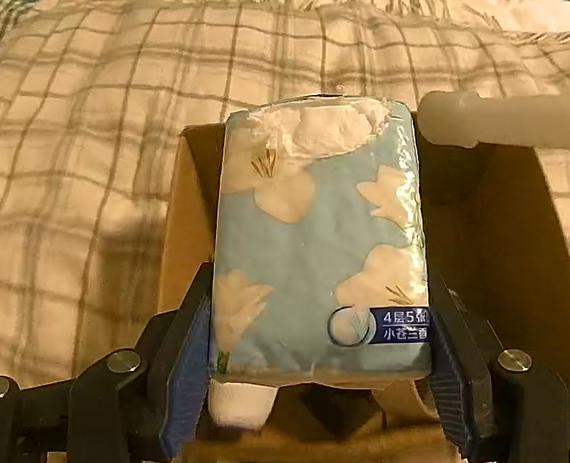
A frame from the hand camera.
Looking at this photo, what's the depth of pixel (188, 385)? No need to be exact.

It's 8 cm away.

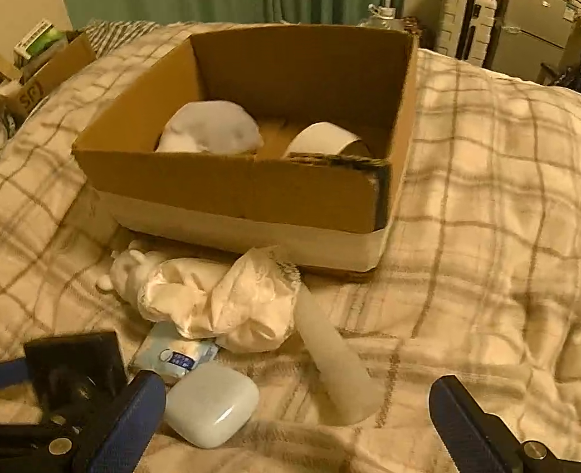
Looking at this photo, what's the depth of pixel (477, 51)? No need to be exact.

It's 152 cm away.

